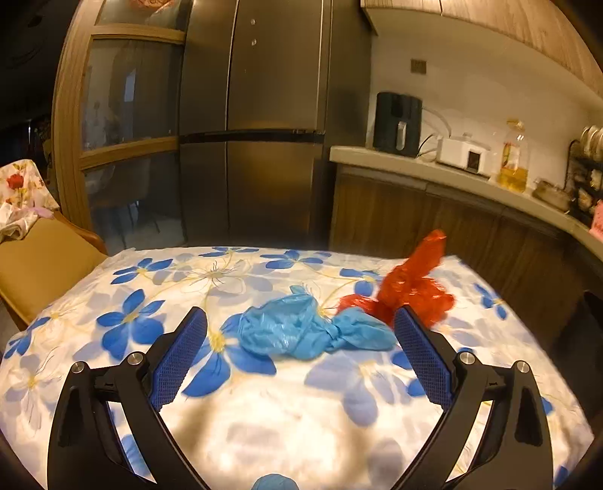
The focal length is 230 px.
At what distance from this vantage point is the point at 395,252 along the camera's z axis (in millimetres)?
782

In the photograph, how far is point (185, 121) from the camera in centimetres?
84.1

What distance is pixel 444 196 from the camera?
630 mm

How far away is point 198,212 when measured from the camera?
3.297 feet

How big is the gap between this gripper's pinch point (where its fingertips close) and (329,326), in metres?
0.082

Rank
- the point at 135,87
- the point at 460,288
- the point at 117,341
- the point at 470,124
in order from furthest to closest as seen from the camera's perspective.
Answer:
the point at 470,124 > the point at 135,87 > the point at 460,288 > the point at 117,341

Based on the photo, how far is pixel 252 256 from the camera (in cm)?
35.9

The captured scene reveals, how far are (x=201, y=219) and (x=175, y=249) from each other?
2.249 ft

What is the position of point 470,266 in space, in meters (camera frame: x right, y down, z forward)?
(0.601, 0.068, 0.656)

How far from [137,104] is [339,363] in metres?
1.194

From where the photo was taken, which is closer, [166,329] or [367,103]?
[166,329]

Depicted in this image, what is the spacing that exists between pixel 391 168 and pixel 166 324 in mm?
714

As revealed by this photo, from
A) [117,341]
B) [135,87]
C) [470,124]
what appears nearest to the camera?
[117,341]

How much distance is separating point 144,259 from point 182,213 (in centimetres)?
83.5

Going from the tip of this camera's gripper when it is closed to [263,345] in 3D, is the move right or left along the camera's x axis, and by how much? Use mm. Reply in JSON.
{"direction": "left", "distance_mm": 31}

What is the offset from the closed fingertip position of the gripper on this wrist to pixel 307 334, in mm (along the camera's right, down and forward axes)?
(7, 41, 62)

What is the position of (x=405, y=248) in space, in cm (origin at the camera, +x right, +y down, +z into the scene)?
(37.0, 0.7, 75.9)

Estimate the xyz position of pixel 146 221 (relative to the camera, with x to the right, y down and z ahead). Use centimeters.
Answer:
(-76.8, -12.8, 98.4)

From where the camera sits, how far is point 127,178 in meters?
0.802

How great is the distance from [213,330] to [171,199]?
110.7 centimetres

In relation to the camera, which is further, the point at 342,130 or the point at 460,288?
the point at 342,130

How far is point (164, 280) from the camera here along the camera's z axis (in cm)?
27.7

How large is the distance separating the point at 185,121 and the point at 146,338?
99.6cm

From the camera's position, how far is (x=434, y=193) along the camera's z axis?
2.112 ft

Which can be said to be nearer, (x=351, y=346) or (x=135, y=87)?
(x=351, y=346)

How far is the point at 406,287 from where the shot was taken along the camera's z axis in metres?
0.204

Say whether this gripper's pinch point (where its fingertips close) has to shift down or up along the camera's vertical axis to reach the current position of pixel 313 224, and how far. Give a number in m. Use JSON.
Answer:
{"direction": "up", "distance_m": 0.111}
